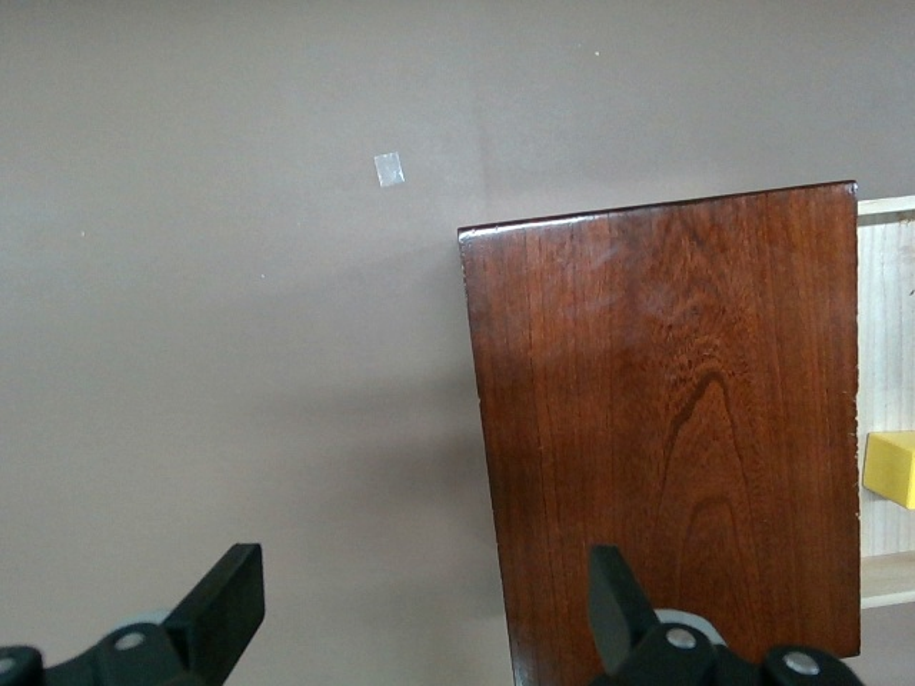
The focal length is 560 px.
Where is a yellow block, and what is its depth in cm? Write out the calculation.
Position in the image: (891, 449)
Endpoints: (889, 432), (889, 498)
Apparent size = 498 - 432 = 66 px
Physical size ≈ 5.5 cm
Depth = focal length × physical size / apparent size = 560 × 5.5 / 66 = 46.7 cm
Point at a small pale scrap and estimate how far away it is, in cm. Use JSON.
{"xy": [389, 167], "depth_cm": 54.7}
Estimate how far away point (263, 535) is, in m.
0.606
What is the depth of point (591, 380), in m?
0.368
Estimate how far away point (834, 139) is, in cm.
54.7
